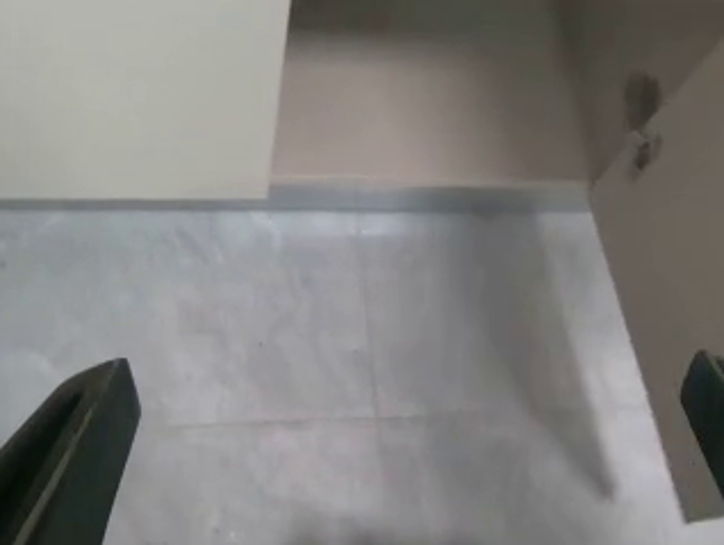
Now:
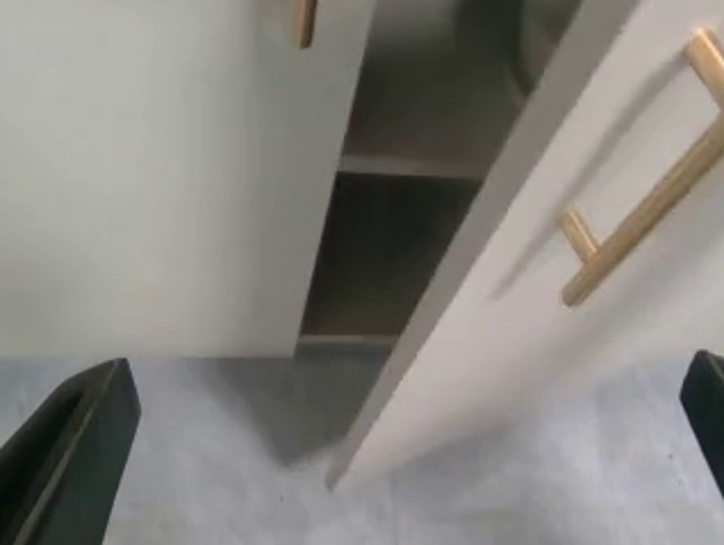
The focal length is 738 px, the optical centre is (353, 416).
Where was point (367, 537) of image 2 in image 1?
[344, 381]
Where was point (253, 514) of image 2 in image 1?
[233, 361]
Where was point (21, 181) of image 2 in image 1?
out of view
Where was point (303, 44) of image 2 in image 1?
out of view
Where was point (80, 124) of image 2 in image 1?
out of view
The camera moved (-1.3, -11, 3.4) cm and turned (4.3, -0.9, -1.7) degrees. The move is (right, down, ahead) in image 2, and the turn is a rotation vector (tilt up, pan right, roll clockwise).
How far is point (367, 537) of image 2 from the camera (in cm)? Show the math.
In image 1: (344, 381)
Lens distortion: small
Corrected for the turn = (344, 381) rotated by (-4.3, 0.9, 1.7) degrees = (356, 436)
Parallax in y = 436 − 537 = -101 px
Pixels from centre = 436 − 416 = 20 px
Depth = (focal length × move down − pixels from centre × move ahead) ÷ parallax = (738 × (-11) − 20 × 3.4) ÷ (-101) = (-8118 − 68) ÷ (-101) = -8186 ÷ (-101) = 81.0 cm
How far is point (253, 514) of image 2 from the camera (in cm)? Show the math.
In image 1: (233, 361)
Lens distortion: small
Corrected for the turn = (233, 361) rotated by (-4.3, 0.9, 1.7) degrees = (246, 413)
Parallax in y = 413 − 514 = -101 px
Pixels from centre = 413 − 416 = -3 px
Depth = (focal length × move down − pixels from centre × move ahead) ÷ parallax = (738 × (-11) − (-3) × 3.4) ÷ (-101) = (-8118 − (-10.2)) ÷ (-101) = -8107.8 ÷ (-101) = 80.3 cm
